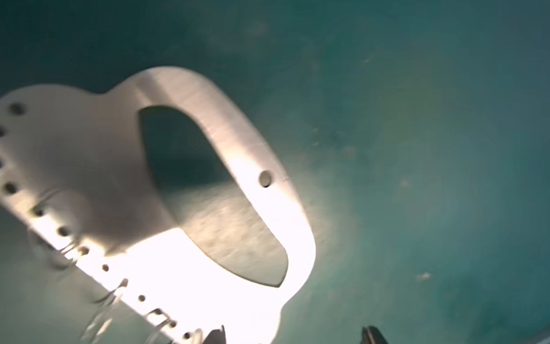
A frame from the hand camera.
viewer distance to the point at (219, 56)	12 centimetres
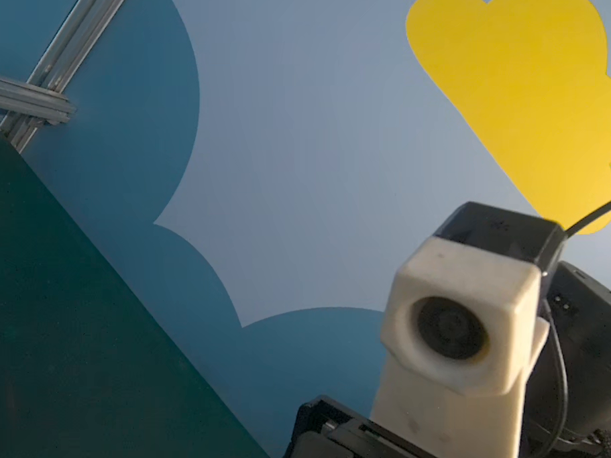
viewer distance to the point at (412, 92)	64 centimetres
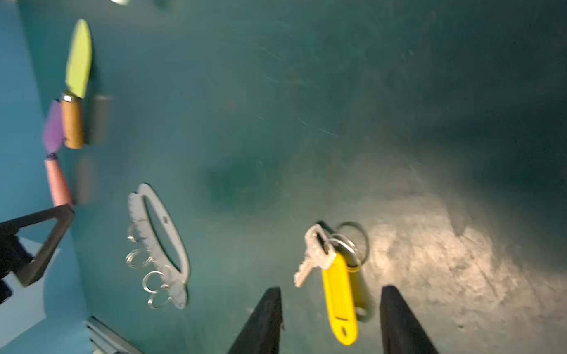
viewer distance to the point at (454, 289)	13 centimetres
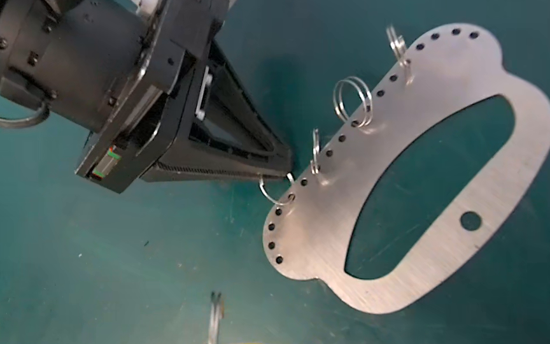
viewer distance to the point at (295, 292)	22 centimetres
